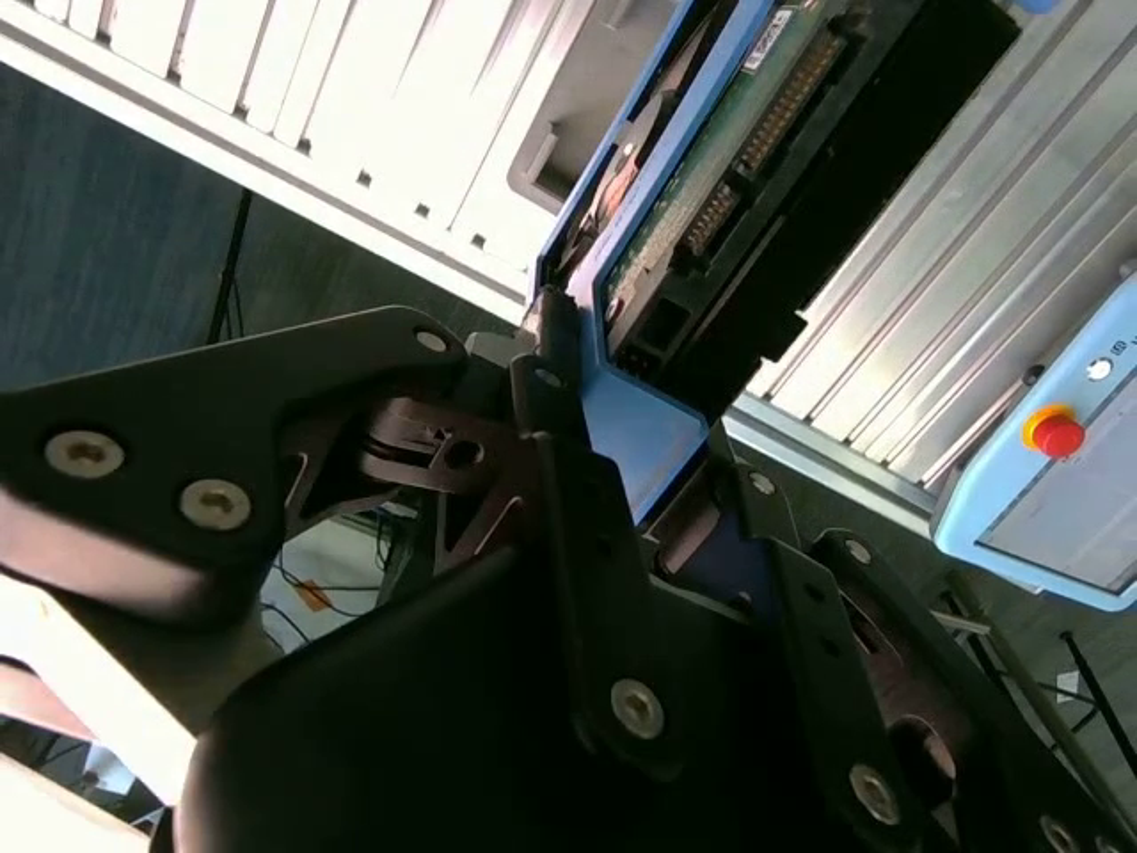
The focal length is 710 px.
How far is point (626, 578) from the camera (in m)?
0.081
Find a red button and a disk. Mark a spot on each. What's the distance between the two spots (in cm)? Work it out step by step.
Red button: pixel (1056, 432), depth ~ 47.1 cm
Disk: pixel (745, 159), depth ~ 11.6 cm
Offset across the image ~ 30.6 cm
Depth offset = 47.1 - 11.6 = 35.5 cm
Total distance = sqrt(offset across the image**2 + depth offset**2) = sqrt(30.6**2 + 35.5**2) = 46.9 cm
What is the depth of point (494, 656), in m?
0.071
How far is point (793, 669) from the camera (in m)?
0.082
